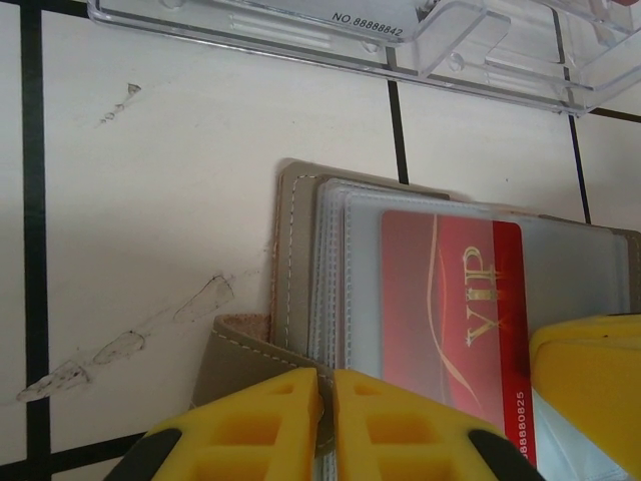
<question>Quick one: pixel <182, 405> or the tray at <331, 30>, which is farther out from the camera?
Options: pixel <182, 405> | the tray at <331, 30></question>
<answer>the tray at <331, 30></answer>
<question>The red VIP credit card at <451, 321> closer than pixel <582, 316>?
Options: No | Yes</question>
<answer>Yes</answer>
<question>Is pixel <619, 411> out past 4 centimeters from the camera?
Options: No | Yes</question>
<answer>Yes</answer>
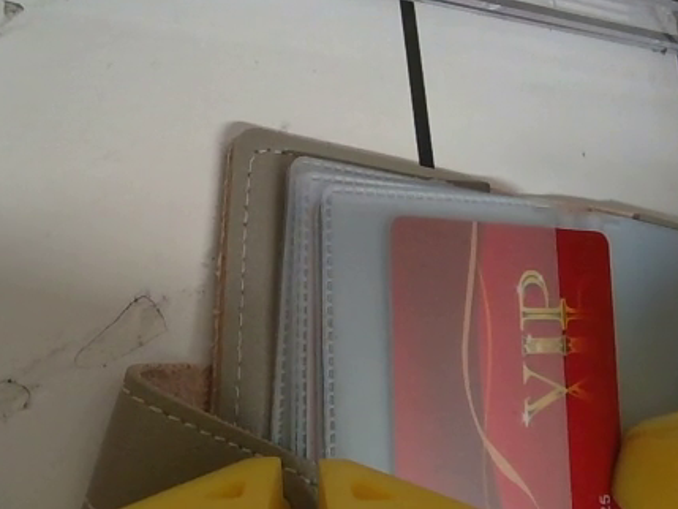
<question>Is the red VIP card at <500, 369> out past 6.9 centimeters from the camera?
Options: No | Yes</question>
<answer>Yes</answer>
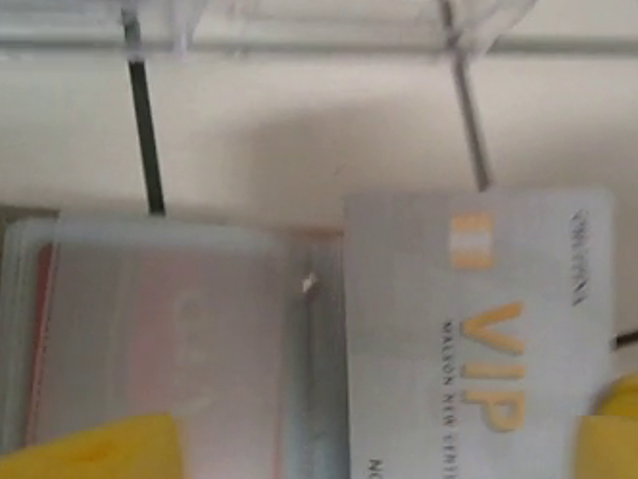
<question>Is the silver VIP credit card at <477, 391> out past 8 centimeters from the camera?
Options: No | Yes</question>
<answer>Yes</answer>
